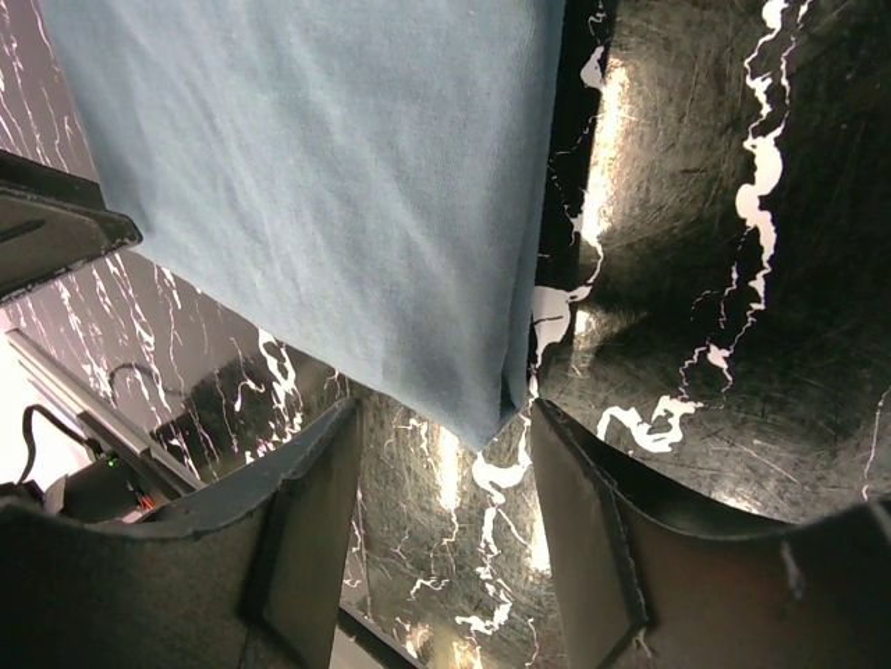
[INFO] fingertip approach offset of the cloth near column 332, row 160: 67 mm
[INFO] the cloth horizontal side vs hand: left
